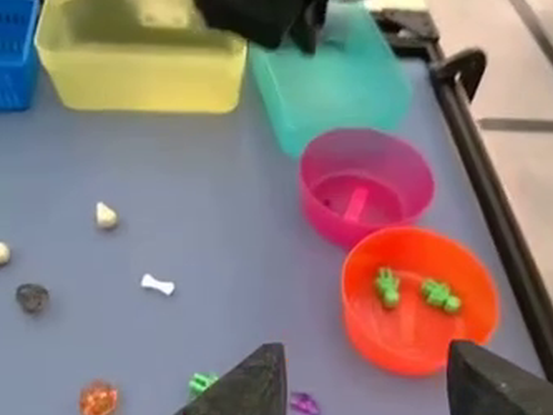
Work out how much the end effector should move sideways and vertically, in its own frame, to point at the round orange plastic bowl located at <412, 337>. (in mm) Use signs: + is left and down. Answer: (-65, 132)
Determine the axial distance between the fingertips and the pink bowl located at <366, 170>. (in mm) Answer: 421
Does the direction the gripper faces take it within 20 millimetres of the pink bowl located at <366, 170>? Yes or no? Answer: no
